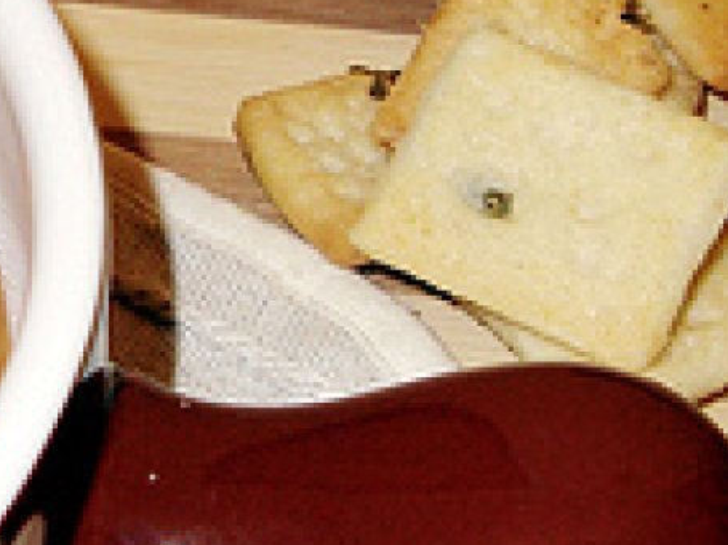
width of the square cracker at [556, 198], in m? 0.038 m
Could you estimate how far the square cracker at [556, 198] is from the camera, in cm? 39.7 cm
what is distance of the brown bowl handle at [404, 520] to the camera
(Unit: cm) 28.0 cm
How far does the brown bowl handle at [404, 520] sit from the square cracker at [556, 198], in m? 0.124 m
